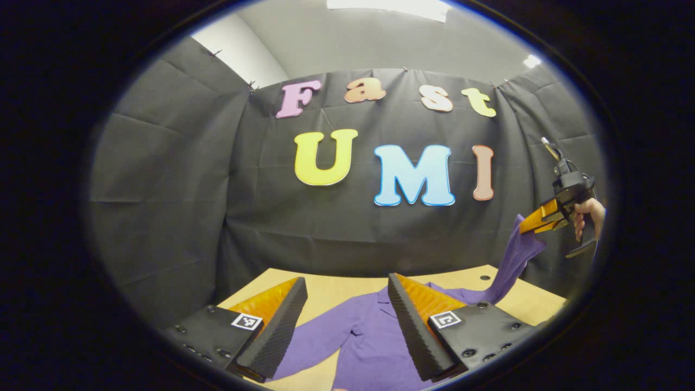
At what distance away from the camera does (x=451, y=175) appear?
781mm

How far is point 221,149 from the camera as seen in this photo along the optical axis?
0.89 m

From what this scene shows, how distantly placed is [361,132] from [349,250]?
0.70 metres

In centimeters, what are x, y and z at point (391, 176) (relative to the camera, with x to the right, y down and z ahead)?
(21.9, -13.1, 82.3)

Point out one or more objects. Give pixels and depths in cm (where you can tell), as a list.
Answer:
- wooden table (330, 285): 66.0 cm
- black cloth wall (179, 179)
- purple shirt (369, 342)

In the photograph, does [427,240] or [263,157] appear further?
[263,157]

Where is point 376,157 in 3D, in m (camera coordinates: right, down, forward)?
(0.151, -0.247, 0.853)

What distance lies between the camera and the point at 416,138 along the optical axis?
2.750 feet

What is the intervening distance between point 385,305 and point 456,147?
0.94 metres

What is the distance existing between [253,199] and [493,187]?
4.543ft

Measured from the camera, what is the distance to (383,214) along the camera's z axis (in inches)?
32.01

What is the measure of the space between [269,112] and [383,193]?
968 millimetres

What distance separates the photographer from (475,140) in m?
0.78

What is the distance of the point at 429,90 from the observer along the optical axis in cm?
85.8

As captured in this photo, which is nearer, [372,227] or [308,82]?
[372,227]

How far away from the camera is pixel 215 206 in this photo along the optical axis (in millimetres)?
854

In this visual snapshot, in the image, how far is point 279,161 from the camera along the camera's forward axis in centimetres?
90.7
